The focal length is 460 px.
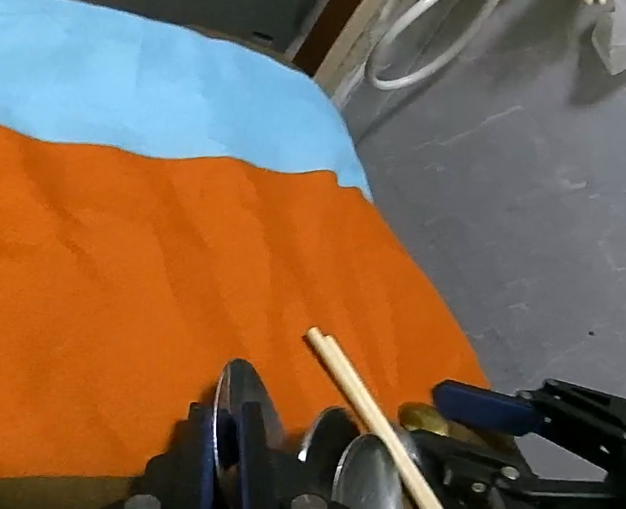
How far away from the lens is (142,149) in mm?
210

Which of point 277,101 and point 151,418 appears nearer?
point 151,418

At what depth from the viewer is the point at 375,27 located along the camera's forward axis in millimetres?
798

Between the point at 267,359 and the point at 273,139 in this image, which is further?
the point at 273,139

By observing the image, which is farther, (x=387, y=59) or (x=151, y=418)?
(x=387, y=59)

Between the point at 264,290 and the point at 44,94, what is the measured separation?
0.148 m

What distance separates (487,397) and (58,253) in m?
0.200

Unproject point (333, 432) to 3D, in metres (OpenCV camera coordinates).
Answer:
(0.008, 0.054, 0.132)

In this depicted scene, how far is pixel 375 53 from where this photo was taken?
0.744 meters

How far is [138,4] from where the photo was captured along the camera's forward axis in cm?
87.5

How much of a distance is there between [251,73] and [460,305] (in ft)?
1.982

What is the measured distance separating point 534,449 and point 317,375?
0.666 m

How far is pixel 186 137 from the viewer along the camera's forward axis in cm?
23.6

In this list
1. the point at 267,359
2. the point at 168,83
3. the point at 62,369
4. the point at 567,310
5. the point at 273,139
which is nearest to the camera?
the point at 62,369

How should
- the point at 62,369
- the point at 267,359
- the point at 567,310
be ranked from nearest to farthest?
the point at 62,369 < the point at 267,359 < the point at 567,310

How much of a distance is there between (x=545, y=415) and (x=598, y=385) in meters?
0.527

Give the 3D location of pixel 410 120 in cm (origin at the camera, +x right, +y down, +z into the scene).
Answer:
(20.5, -27.2, 88.9)

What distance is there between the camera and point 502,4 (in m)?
0.725

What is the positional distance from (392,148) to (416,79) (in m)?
0.164

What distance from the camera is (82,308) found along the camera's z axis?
0.130 metres

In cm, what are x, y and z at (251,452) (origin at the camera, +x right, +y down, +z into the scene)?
(-1.3, 4.4, 9.6)

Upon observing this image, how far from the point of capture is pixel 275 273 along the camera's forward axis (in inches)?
7.86

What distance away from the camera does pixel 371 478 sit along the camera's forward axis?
0.132 m
